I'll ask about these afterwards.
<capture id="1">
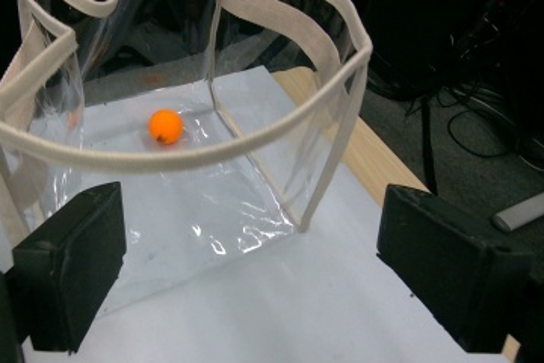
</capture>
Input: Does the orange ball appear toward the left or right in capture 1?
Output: left
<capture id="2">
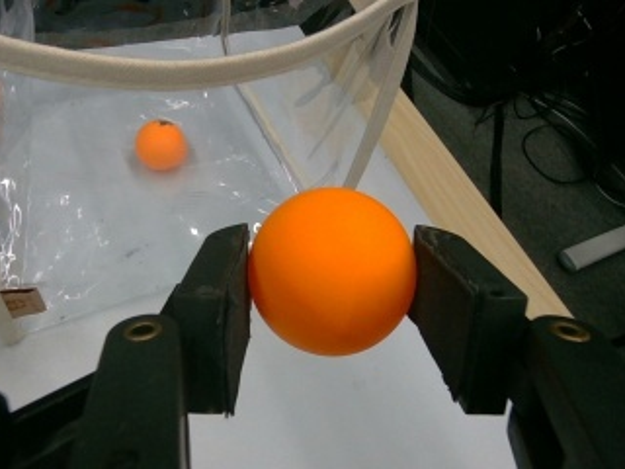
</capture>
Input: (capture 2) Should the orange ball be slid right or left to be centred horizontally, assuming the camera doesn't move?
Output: right
